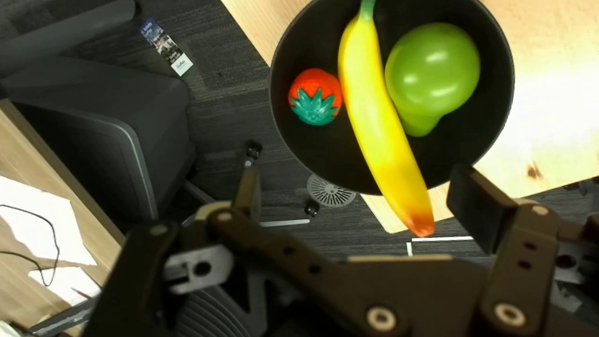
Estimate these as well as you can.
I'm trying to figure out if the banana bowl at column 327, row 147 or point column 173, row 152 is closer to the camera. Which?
the banana bowl at column 327, row 147
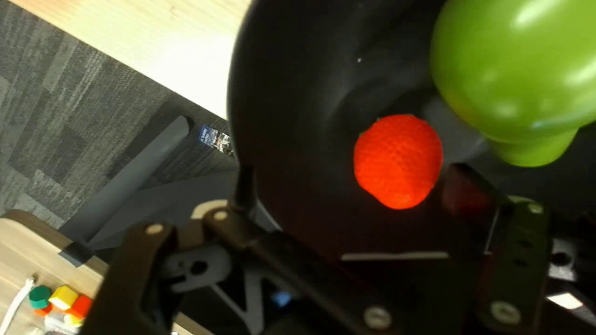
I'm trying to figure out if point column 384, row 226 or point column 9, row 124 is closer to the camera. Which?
point column 384, row 226
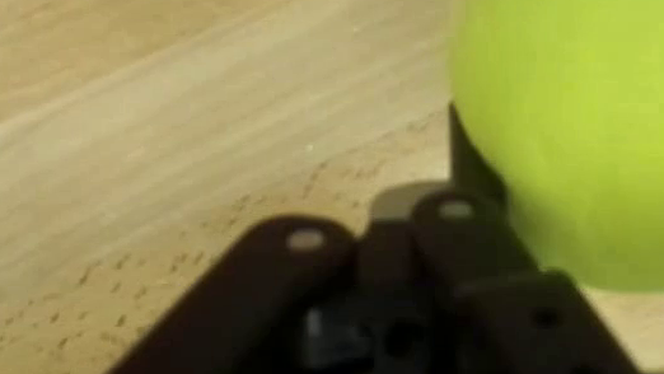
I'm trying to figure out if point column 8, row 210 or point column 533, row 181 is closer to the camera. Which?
point column 533, row 181
